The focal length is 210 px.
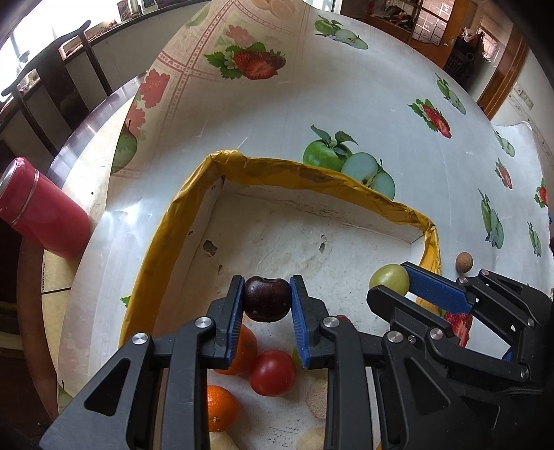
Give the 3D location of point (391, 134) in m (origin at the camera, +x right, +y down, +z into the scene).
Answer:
(0.134, -0.099, 0.184)

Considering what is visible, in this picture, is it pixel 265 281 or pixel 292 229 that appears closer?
pixel 265 281

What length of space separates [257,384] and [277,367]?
17 millimetres

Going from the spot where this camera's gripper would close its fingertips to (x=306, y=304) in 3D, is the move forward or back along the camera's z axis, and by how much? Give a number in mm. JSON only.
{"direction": "back", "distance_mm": 37}

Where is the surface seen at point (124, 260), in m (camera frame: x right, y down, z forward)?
(-0.123, 0.029, 0.154)

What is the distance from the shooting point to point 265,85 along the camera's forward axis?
7.70 inches

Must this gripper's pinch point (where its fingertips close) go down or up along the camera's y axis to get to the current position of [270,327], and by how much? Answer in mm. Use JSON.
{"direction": "down", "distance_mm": 36}

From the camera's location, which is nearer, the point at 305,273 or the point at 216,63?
the point at 305,273

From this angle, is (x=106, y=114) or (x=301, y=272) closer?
(x=301, y=272)

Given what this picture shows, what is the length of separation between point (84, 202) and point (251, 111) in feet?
0.834

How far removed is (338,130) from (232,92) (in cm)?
11.7

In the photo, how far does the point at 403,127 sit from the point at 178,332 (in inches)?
10.65

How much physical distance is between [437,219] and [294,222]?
15.5 cm

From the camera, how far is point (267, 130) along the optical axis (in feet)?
0.610

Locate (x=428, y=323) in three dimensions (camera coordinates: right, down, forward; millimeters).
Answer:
(77, 46, 71)

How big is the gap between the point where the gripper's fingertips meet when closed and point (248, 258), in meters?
0.030

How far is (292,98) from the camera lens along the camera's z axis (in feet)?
0.632

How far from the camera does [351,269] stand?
15.6 centimetres

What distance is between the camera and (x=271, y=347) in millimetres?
133

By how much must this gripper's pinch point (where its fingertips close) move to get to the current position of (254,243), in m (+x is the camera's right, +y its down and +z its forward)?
(-0.009, -0.022, 0.029)

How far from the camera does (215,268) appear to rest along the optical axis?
0.495 feet

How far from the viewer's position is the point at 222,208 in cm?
16.7

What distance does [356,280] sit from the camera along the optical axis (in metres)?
0.152

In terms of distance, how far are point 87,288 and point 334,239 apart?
221 millimetres

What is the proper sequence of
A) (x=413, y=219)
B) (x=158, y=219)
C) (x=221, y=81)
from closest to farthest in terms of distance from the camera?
1. (x=413, y=219)
2. (x=158, y=219)
3. (x=221, y=81)

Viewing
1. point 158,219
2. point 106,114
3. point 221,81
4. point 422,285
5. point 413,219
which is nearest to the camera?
point 422,285

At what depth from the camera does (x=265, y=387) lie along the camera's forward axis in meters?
0.100
